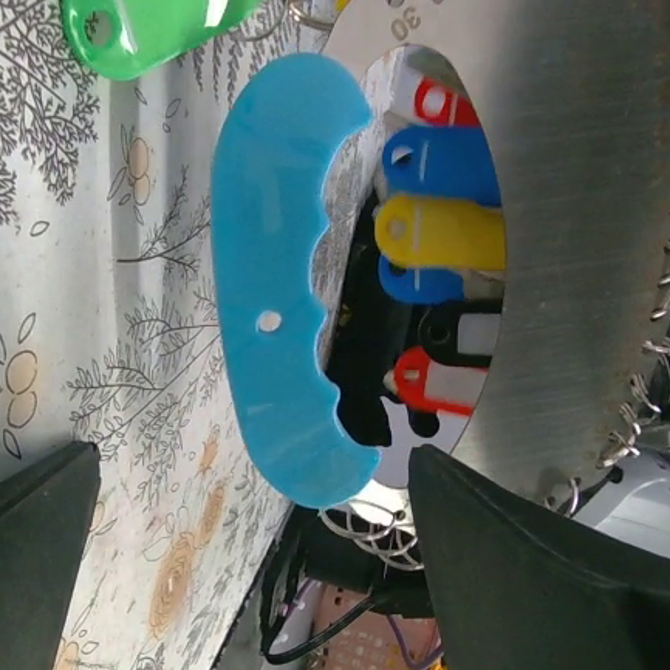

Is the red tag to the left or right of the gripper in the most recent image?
right
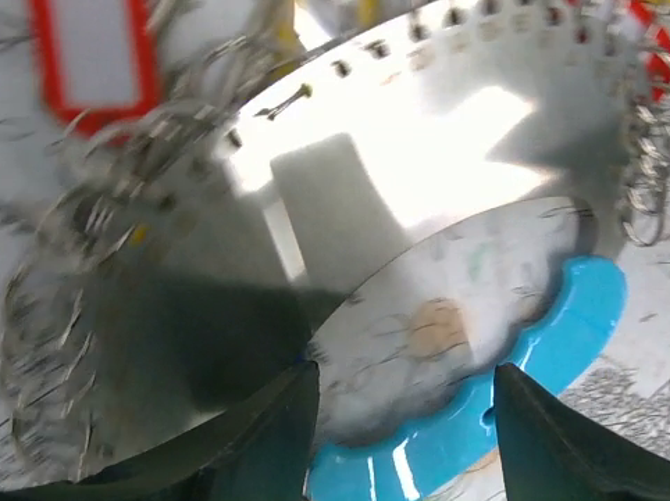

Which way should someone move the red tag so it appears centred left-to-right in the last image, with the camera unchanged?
right
